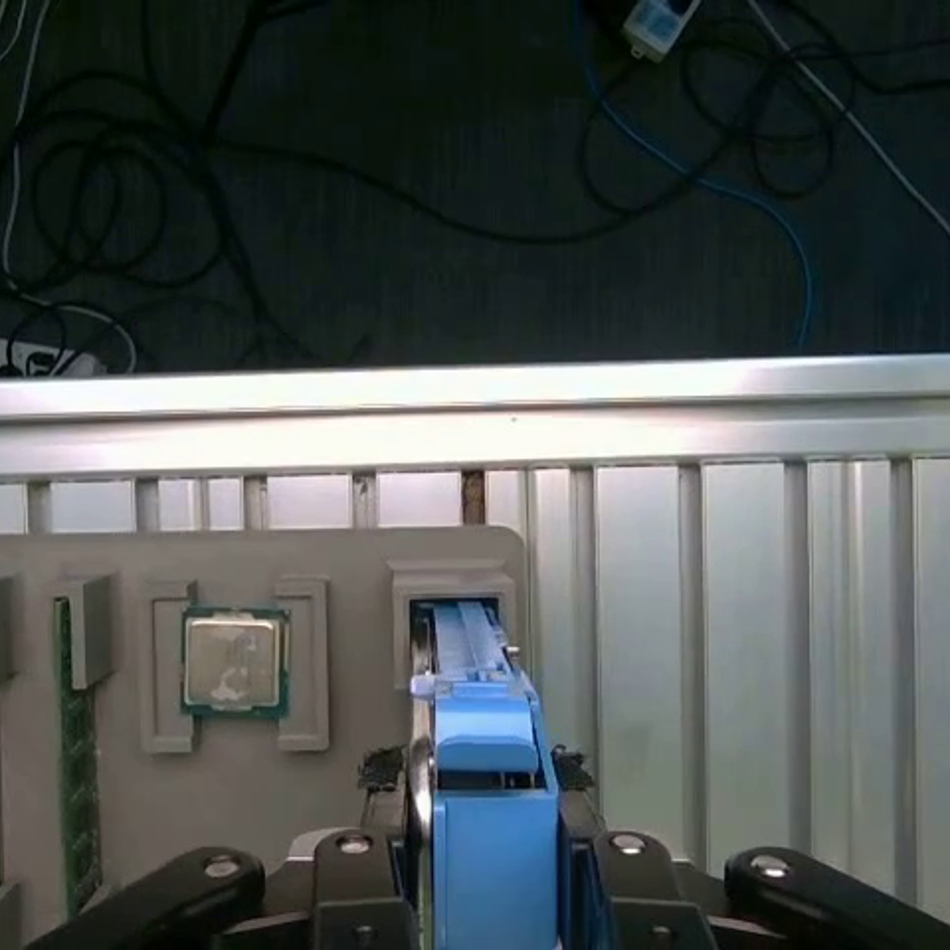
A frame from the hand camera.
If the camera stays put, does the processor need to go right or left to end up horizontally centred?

Right.

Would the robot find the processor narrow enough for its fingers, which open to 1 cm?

No.

